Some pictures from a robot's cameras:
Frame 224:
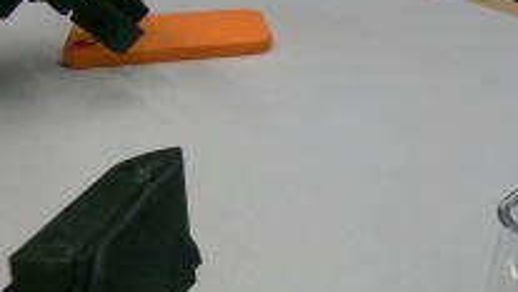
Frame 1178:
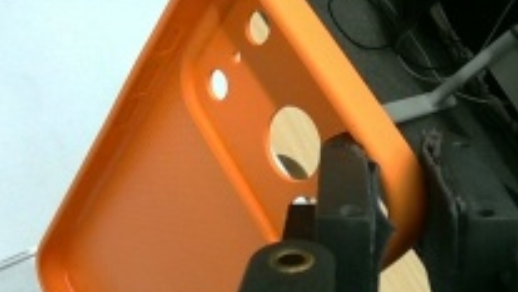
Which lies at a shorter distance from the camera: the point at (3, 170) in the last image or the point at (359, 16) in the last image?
the point at (3, 170) in the last image
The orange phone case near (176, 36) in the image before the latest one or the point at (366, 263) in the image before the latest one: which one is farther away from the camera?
the orange phone case near (176, 36) in the image before the latest one
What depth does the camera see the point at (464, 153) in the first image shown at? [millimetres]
299 mm
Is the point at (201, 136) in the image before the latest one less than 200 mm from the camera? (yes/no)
no
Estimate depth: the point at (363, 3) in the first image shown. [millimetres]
517 mm
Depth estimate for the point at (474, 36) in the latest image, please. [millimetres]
1749 mm
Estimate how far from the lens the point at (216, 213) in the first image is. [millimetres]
272 mm
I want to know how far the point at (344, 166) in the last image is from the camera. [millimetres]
88 mm
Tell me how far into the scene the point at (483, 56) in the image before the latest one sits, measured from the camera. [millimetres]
410 mm
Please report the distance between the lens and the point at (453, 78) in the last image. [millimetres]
1613 mm
